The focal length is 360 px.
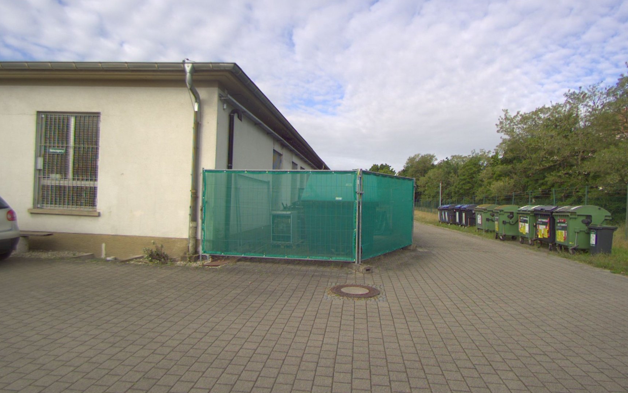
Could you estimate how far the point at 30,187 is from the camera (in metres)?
8.64

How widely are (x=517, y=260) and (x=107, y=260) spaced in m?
9.27

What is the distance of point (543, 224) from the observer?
38.2 ft

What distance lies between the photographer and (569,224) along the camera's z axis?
10193mm

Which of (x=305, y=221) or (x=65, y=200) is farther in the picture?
(x=65, y=200)

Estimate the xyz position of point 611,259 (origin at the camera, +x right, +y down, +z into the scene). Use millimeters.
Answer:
(7179, 1456, 8535)

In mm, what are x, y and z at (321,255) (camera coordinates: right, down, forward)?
(147, 1184, 7529)

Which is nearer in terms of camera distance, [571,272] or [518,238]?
[571,272]

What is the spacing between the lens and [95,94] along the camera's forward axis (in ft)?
27.7

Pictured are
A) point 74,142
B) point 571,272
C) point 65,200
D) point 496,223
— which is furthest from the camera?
point 496,223

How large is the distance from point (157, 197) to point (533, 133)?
53.7 metres

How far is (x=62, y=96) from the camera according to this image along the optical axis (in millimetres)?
8496

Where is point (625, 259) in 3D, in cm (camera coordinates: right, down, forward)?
(740, 144, 838)

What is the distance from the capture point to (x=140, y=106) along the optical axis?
8.26 meters

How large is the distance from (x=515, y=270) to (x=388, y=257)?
8.86ft

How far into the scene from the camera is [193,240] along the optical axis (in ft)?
26.6

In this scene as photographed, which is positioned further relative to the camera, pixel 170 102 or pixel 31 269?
pixel 170 102

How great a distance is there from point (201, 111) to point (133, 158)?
1.91 meters

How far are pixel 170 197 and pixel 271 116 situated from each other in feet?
15.9

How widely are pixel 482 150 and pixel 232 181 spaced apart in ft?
250

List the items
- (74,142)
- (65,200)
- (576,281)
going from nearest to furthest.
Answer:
(576,281), (74,142), (65,200)

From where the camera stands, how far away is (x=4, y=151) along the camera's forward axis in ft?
28.5

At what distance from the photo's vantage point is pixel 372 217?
8016 mm
